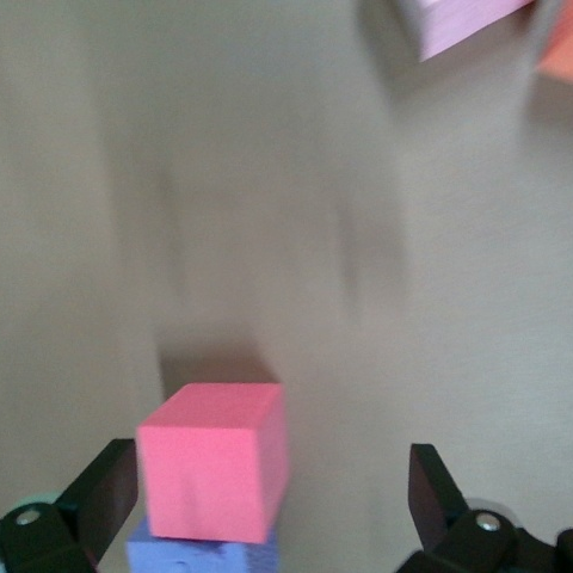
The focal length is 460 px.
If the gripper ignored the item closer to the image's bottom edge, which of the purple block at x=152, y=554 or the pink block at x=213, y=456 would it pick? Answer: the pink block
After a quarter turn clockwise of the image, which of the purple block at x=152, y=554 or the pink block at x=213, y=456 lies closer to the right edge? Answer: the pink block
